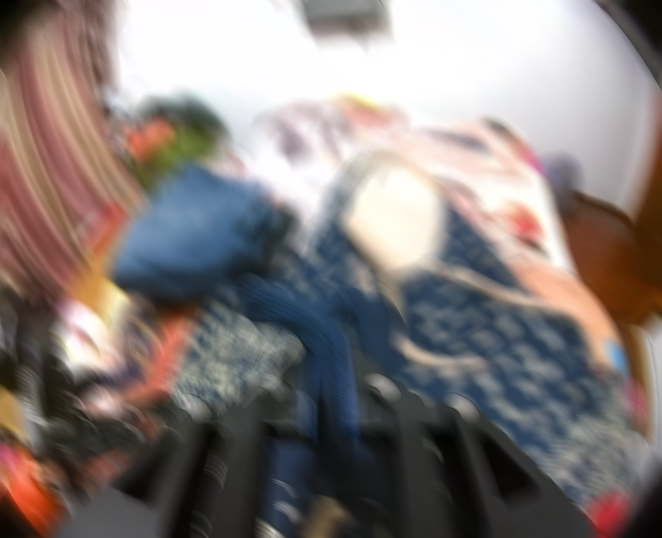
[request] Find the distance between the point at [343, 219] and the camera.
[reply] ~26.9 cm
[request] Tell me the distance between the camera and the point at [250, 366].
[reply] ~23.5 cm
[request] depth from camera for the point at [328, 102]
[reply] ~118.5 cm
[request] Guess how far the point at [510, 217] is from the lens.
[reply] ~38.4 cm
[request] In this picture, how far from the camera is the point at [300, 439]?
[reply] ~6.4 cm
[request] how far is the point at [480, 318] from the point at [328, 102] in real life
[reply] ~141.2 cm
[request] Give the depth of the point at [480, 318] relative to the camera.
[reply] ~18.4 cm
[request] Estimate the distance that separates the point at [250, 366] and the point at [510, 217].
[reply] ~50.0 cm
